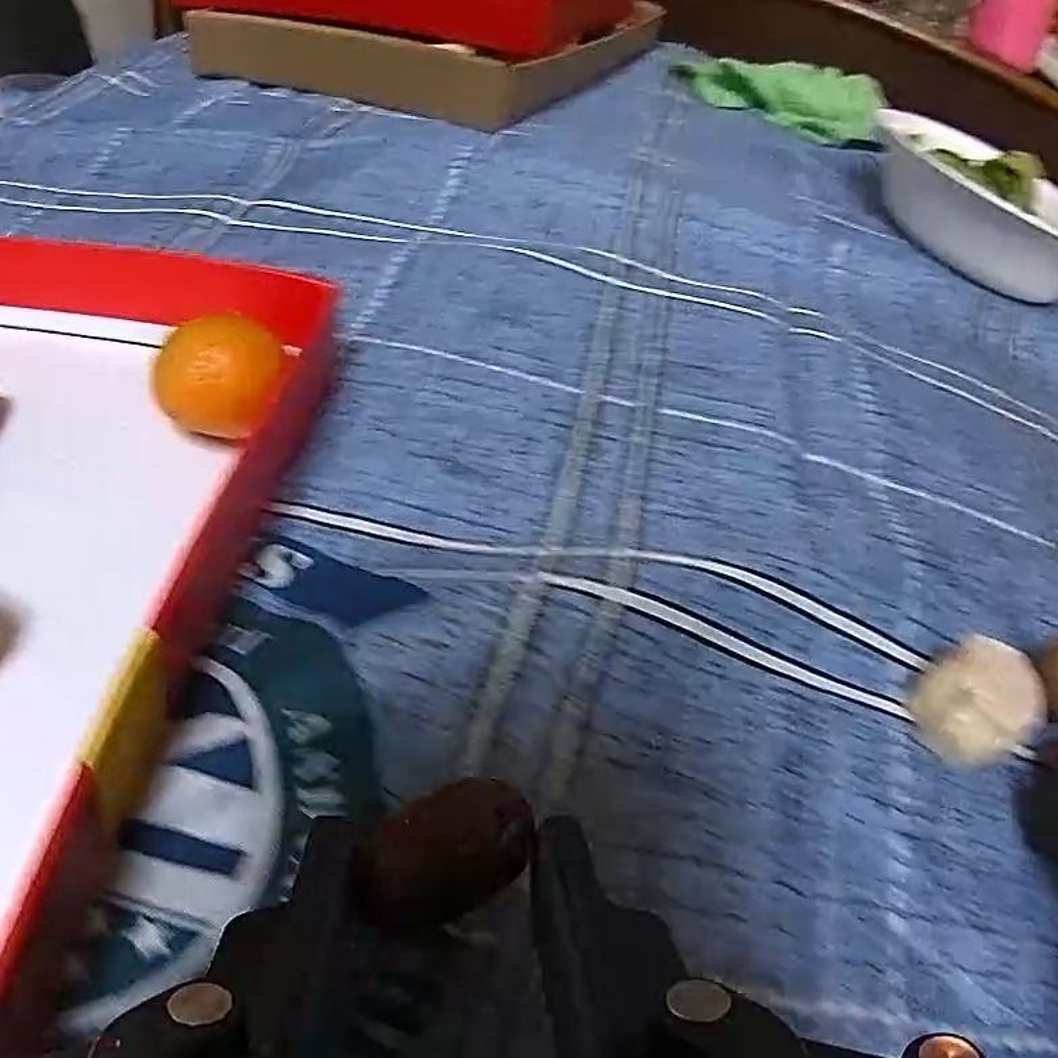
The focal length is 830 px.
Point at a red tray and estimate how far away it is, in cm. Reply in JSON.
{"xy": [207, 595], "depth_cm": 15.3}
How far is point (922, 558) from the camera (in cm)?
19.0
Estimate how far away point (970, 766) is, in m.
0.152
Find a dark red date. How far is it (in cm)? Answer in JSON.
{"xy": [446, 868], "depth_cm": 11.6}
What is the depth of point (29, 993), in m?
0.103
